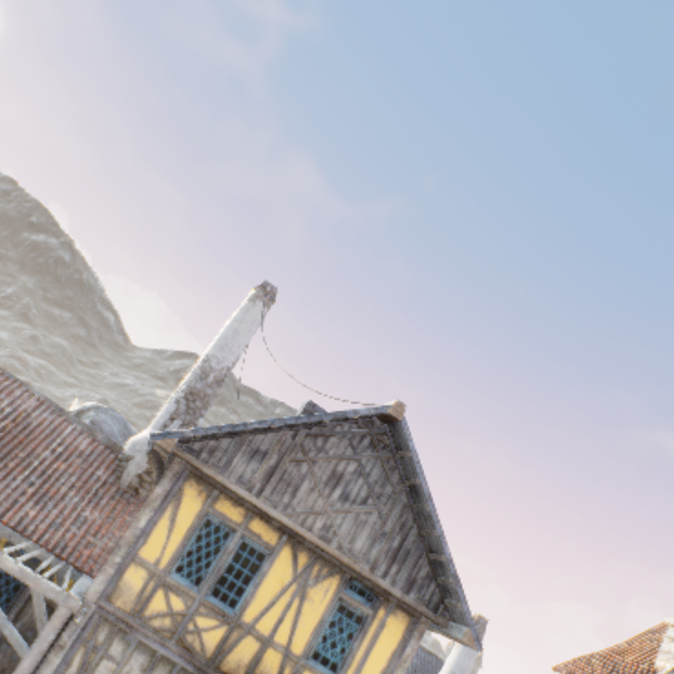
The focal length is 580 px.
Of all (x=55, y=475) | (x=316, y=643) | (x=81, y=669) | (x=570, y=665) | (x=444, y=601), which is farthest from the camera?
(x=570, y=665)

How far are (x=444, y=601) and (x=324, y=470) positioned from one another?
342 centimetres

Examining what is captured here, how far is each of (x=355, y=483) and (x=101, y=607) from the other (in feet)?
17.0

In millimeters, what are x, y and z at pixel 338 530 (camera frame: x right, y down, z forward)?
(-13, 3750, 10827)

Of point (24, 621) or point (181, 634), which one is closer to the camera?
point (181, 634)

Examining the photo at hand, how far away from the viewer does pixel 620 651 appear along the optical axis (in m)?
16.2

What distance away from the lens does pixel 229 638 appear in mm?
9896

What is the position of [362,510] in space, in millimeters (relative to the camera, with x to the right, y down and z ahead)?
(438, 3426, 11098)

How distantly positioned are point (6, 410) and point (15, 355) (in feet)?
224

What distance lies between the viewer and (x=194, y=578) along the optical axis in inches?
394

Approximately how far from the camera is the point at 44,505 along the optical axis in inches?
489

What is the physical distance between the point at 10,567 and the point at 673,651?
1541 cm

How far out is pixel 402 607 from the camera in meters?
11.0

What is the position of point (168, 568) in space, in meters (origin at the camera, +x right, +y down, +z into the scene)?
(-3.07, 4.25, 9.87)

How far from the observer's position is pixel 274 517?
1049 cm

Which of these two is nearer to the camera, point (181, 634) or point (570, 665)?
point (181, 634)

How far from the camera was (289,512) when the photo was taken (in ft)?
34.9

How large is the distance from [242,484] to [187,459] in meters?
1.12

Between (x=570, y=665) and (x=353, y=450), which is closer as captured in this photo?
(x=353, y=450)

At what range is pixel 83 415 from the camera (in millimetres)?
21689

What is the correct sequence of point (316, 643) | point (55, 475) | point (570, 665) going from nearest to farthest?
point (316, 643) → point (55, 475) → point (570, 665)

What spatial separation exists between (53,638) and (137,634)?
1417mm

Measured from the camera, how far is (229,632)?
32.5 feet
